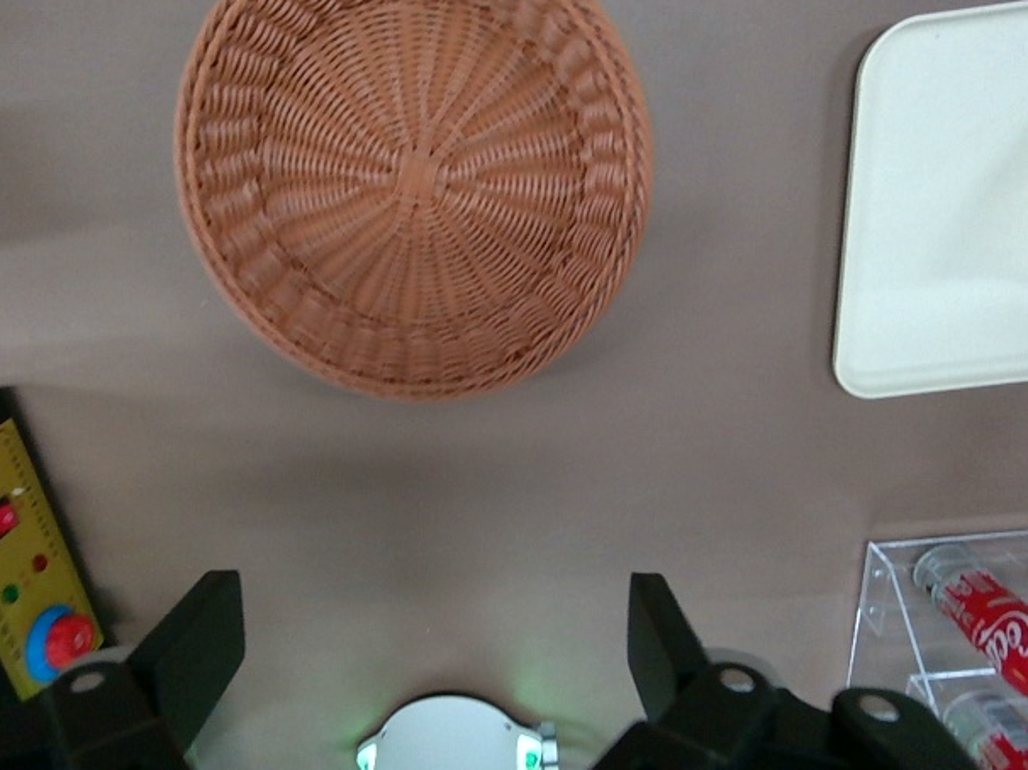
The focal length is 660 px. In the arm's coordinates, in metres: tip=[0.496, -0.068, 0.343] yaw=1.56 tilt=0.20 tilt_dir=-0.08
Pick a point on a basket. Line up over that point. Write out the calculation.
Basket: at (414, 133)
Spot straight below the gripper: (475, 279)
Error right in the image ≈ -0.039 m
Error up in the image ≈ 0.099 m
Image right, in the arm's axes = (cos(yaw), sin(yaw)) = (cos(1.56), sin(1.56)) = (0.011, 1.000)
Image up, in the arm's axes = (-sin(yaw), cos(yaw)) = (-1.000, 0.011)
Move = error right × image right + error up × image up = -0.039 × (0.011, 1.000) + 0.099 × (-1.000, 0.011) = (-0.099, -0.038) m
New position = tip + move = (0.496, -0.068) + (-0.099, -0.038) = (0.397, -0.106) m
Length of the move = √((-0.099)² + (-0.038)²) = 0.106 m
Lined up already (within 0.02 m)? 0.106 ≥ 0.02, so no
